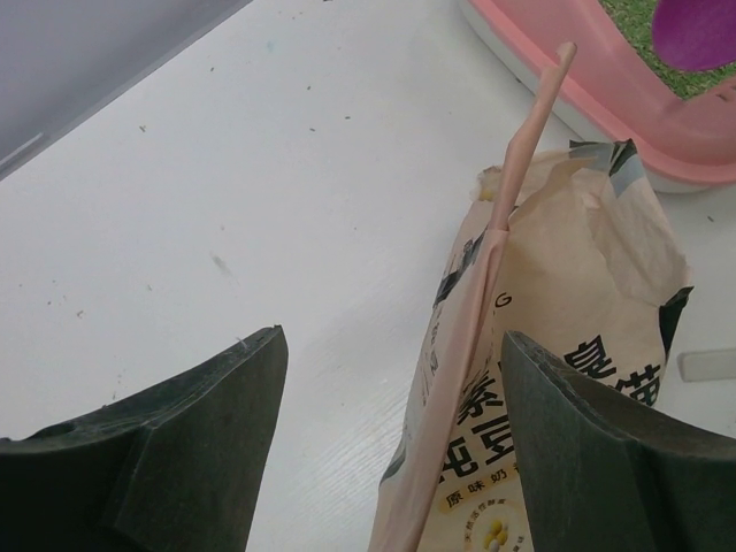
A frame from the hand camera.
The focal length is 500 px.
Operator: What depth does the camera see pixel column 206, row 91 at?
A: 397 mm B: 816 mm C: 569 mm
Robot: C: 569 mm
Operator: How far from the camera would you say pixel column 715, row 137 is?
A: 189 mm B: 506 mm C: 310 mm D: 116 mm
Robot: C: 310 mm
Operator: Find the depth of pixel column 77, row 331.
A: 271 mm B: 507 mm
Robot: B: 507 mm
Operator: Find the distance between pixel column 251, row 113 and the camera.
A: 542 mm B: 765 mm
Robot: A: 542 mm
